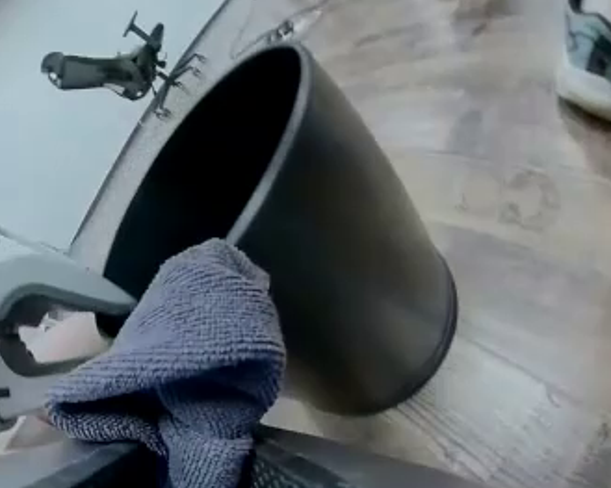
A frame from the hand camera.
Could you estimate how far point (84, 401) is from the camera, in inches?
2.1

Compare point (54, 269) with point (454, 338): which one is closer to the camera?
point (54, 269)

From where this photo was taken, how far away is point (188, 273), in inches?
2.9

Give me the depth of point (247, 436). Measure in inches.
2.9

Give me the depth of point (290, 457). Measure in inches.
2.7

the camera and point (247, 459) more than 4.4 in apart?
No.

